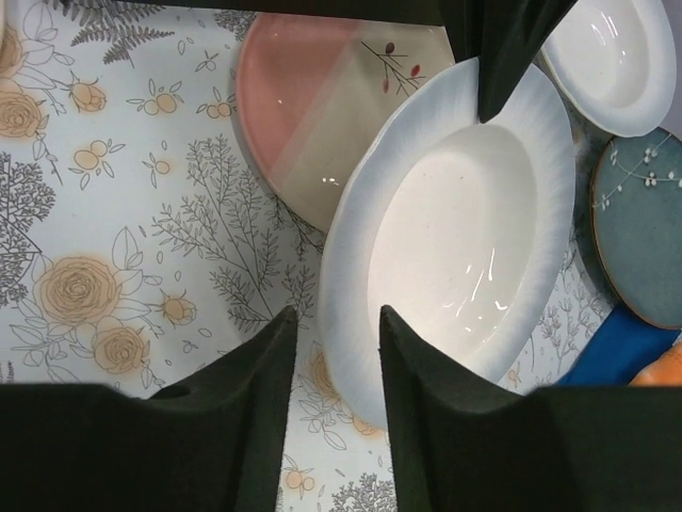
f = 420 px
(1) What's the approach-axis offset to the white deep plate at (458, 229) from the fingertips? Tell me briefly.
Solution: Approximately 0.090 m.
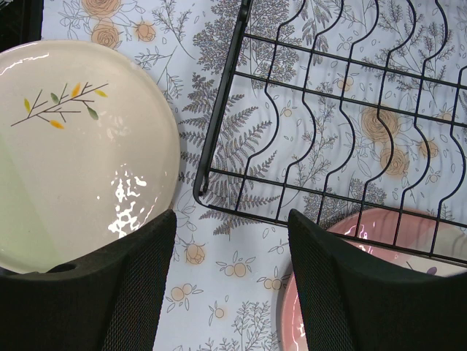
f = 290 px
(2) What's the approach-axis offset to the cream sprig plate at (73, 145) from the fingertips? Tell me briefly.
Solution: Approximately 0.107 m.
